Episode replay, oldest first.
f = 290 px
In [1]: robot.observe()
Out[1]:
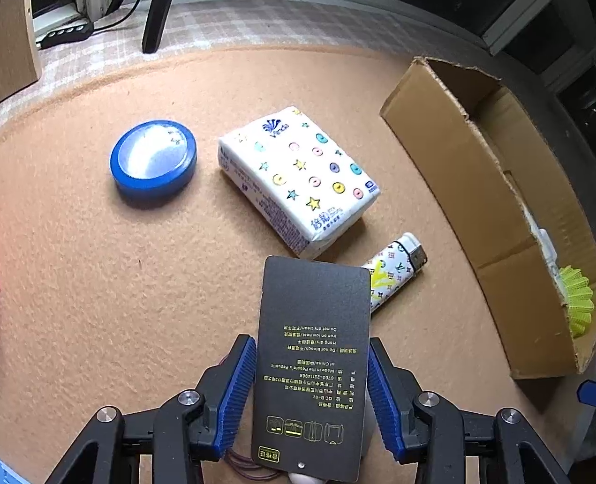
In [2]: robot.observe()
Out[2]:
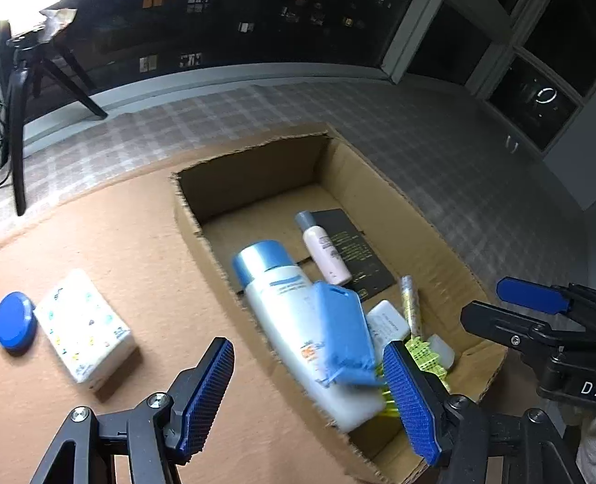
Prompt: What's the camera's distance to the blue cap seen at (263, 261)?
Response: 19.4 centimetres

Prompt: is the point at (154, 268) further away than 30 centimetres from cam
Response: no

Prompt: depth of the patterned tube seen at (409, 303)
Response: 22.5 centimetres

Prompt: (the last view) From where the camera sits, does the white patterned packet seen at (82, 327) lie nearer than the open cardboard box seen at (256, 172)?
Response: yes

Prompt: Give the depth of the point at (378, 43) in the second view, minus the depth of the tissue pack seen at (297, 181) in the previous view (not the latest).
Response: 44.1 centimetres

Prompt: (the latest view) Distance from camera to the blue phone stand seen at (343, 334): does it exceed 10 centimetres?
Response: yes

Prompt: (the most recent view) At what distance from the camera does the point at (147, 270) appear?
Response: 20.3 centimetres

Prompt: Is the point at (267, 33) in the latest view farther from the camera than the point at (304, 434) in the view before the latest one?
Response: yes

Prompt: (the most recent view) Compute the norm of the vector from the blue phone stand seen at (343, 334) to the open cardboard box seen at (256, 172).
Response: 14.8 centimetres

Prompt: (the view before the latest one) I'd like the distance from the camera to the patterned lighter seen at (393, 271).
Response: 14.7 centimetres

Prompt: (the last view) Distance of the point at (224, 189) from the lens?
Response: 22.4 centimetres

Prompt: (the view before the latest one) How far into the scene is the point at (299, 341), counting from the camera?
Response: 11.2 centimetres

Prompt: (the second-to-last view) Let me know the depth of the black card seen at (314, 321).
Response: 11.4 centimetres

